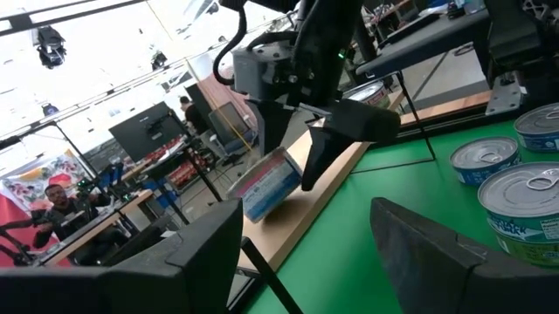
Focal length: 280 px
### Project the fingertip-to-silver-topped can seen at 486,155 vector onto the approach axis: how long is it?
Still 11.3 inches.

### Tell me whether the silver-topped can seen at 486,155 is left or right of the end effector.
For the silver-topped can seen at 486,155, it's right.

